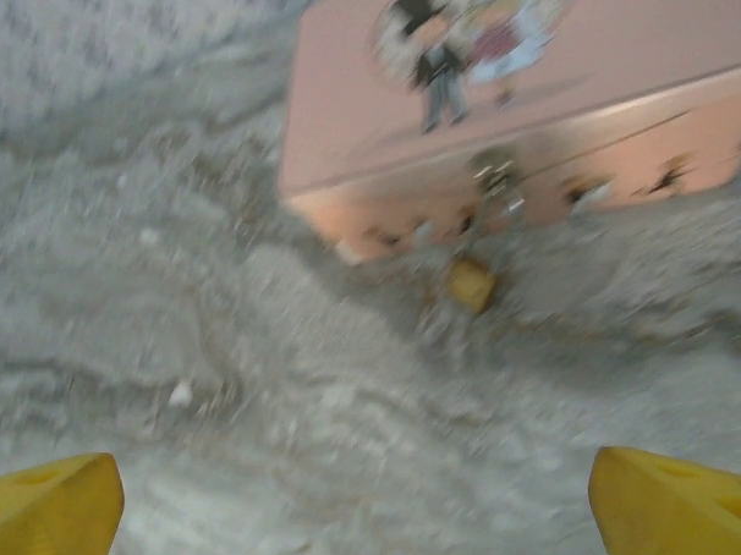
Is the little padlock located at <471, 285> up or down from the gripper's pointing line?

down

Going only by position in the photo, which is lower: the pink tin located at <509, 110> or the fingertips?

the fingertips

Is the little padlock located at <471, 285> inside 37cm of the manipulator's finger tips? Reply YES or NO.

YES

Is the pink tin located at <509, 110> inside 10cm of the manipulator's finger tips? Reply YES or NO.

NO

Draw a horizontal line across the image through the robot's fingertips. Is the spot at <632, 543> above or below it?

below

